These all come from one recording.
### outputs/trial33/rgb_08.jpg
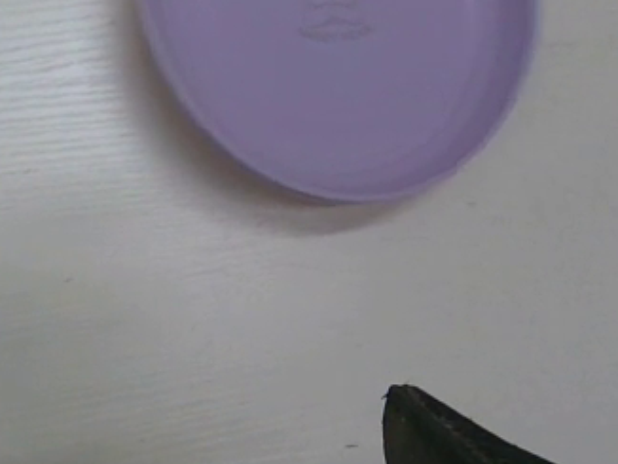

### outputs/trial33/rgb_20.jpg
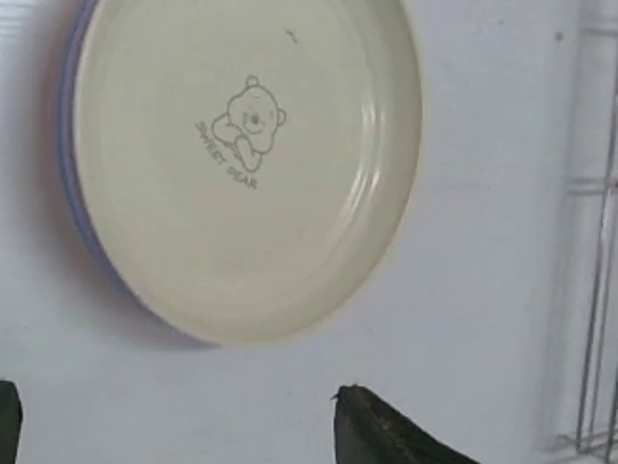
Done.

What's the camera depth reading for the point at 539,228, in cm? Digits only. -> 53.7
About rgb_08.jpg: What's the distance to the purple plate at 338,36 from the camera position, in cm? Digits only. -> 38.7
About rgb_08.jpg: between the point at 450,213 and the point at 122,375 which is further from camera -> point at 450,213
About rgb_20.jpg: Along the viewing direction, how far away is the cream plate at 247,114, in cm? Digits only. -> 35.5
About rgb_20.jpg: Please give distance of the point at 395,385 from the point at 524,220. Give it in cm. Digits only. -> 14.6
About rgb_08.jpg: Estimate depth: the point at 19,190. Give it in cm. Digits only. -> 33.5
